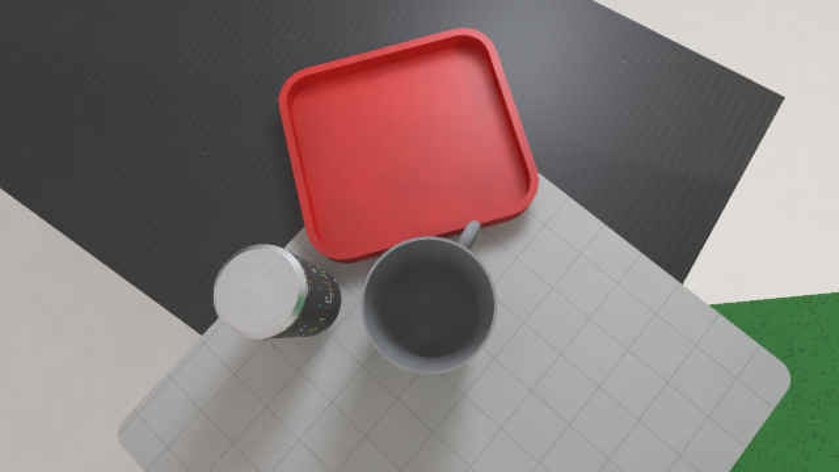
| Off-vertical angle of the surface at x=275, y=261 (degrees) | 89 |
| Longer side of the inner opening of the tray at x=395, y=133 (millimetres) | 206 |
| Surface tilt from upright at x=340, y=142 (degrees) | 90 |
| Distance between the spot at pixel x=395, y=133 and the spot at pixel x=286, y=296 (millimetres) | 215 |
